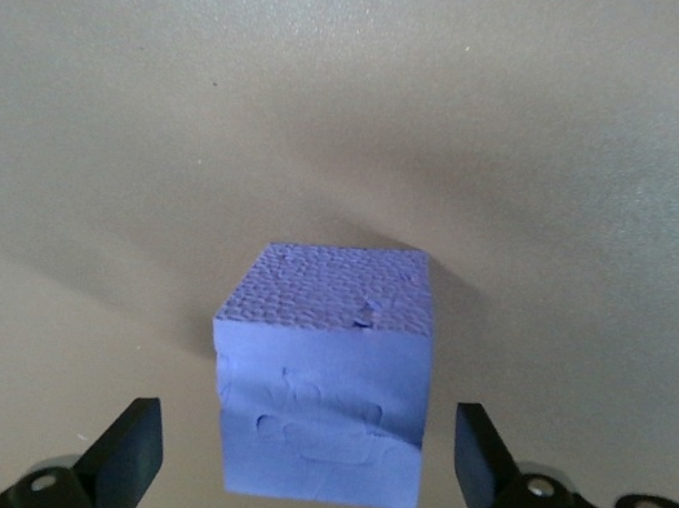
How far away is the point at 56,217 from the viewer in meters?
0.196

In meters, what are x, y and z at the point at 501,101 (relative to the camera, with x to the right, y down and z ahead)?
(0.053, -0.050, 0.162)

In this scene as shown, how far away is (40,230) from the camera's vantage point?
19.9 centimetres

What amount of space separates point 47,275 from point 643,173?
22.9 cm

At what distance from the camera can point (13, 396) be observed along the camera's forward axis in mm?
232

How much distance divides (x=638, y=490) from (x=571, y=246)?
0.376ft

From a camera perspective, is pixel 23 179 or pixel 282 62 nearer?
pixel 282 62

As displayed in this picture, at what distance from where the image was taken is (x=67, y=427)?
0.234 m

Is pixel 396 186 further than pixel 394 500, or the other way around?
pixel 396 186

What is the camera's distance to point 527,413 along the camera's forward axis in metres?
0.202

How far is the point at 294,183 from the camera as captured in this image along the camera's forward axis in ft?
0.591

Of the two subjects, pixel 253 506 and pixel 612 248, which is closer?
pixel 612 248

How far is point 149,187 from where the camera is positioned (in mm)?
187

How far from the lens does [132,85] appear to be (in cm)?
17.4

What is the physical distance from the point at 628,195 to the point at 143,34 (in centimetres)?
17.4

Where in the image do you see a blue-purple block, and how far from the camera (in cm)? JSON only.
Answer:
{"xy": [323, 370], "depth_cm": 13.6}

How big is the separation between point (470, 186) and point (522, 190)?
0.018 meters

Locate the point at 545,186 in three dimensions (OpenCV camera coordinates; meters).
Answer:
(0.070, -0.023, 0.170)
